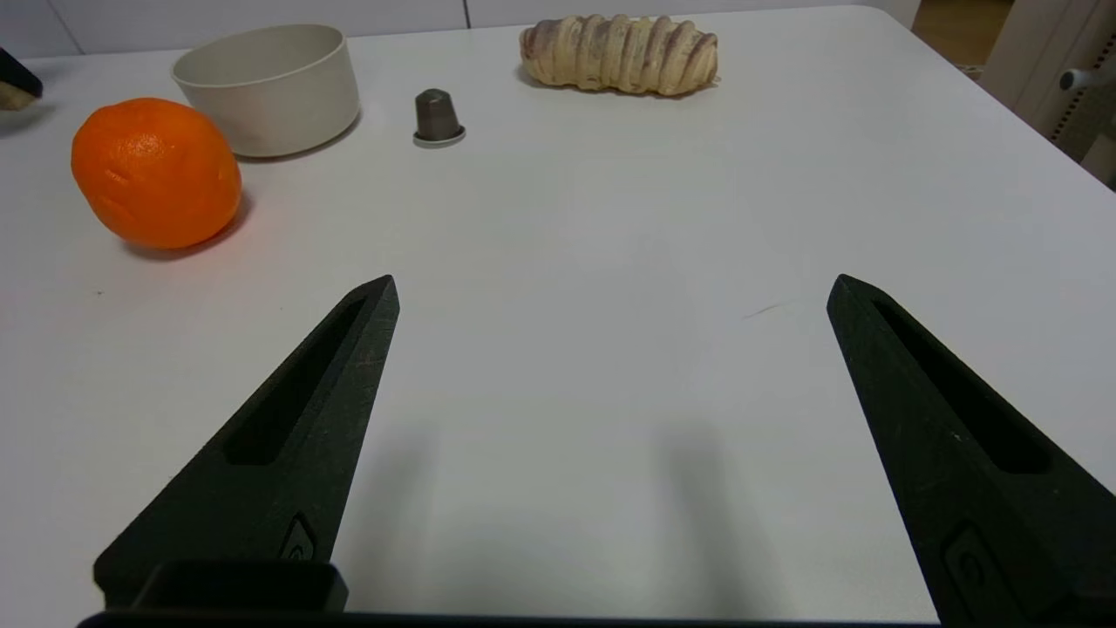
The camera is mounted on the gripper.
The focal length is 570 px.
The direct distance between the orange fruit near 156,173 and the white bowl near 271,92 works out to 9.8 centimetres.
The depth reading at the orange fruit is 27.8 centimetres.
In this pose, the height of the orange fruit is 7.1 centimetres.
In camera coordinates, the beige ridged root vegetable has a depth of 40.2 centimetres.
